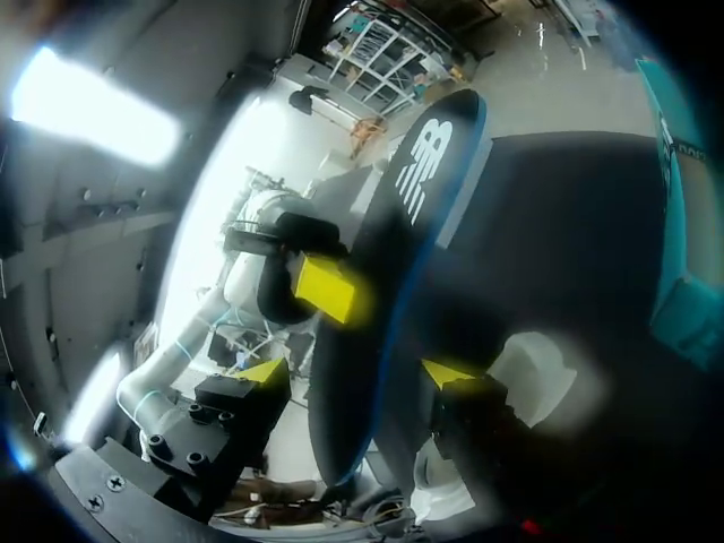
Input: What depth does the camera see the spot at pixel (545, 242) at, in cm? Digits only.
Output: 26.2
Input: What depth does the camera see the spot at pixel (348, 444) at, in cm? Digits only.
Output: 10.5
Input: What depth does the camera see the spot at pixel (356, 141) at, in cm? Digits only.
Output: 453.7
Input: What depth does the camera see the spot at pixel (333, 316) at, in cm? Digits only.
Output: 12.5
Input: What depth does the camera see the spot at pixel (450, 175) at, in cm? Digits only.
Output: 7.5
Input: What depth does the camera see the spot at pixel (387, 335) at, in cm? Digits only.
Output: 9.0
